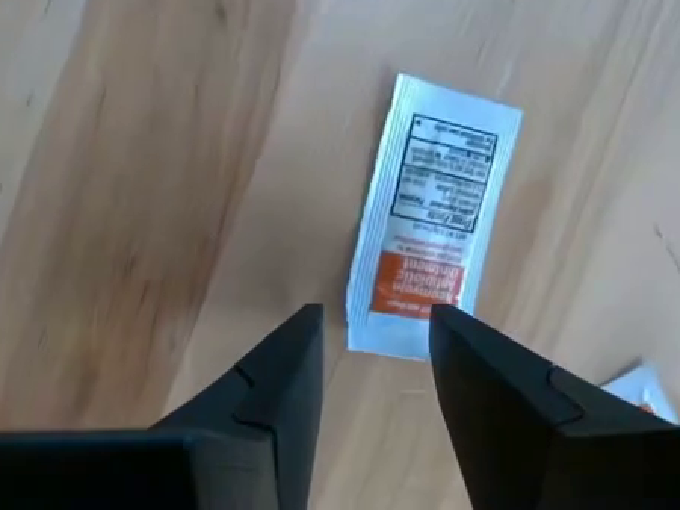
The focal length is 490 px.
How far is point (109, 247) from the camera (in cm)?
11.3
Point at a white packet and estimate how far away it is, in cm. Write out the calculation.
Location: (446, 146)
Opposite edges: (394, 354), (460, 93)
Span in pixels = √((460 - 394)² + (354 - 93)²) = 269 px
Actual span ≈ 6.7 cm
Depth = focal length · actual span / span in pixels = 490 · 6.7 / 269 = 12.2 cm
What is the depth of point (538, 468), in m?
0.061
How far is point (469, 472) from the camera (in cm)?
8.4
